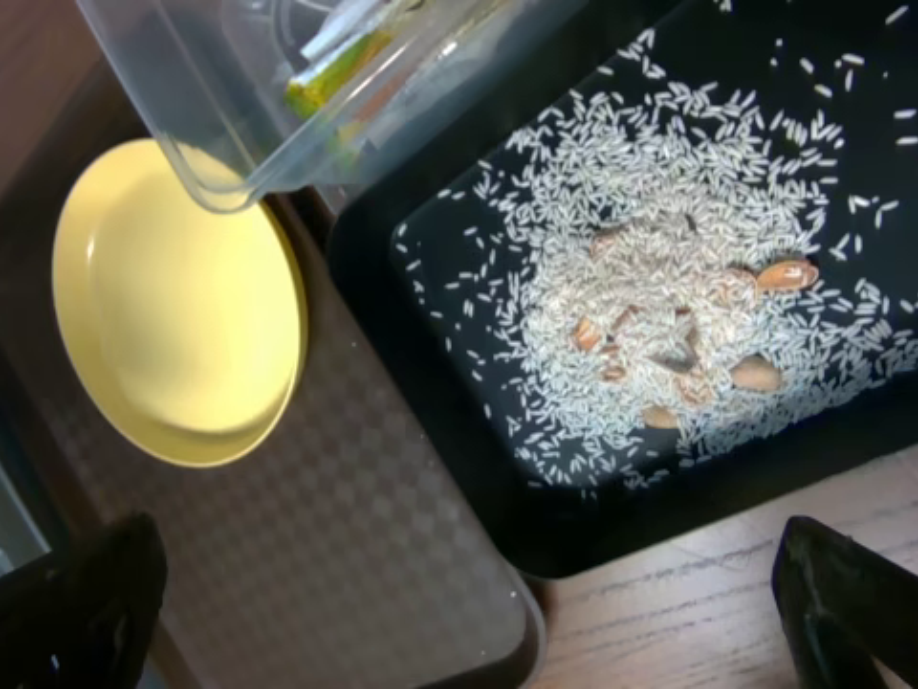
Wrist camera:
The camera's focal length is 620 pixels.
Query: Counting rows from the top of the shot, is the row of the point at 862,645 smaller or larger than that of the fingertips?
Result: Larger.
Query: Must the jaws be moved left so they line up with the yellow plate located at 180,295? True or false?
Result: True.
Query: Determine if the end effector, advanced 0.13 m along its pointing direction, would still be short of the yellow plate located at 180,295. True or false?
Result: True.
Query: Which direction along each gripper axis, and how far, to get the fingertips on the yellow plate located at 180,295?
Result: Left 0.167 m, down 0.056 m, forward 0.270 m.
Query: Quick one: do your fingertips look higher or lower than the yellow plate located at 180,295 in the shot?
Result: Lower.
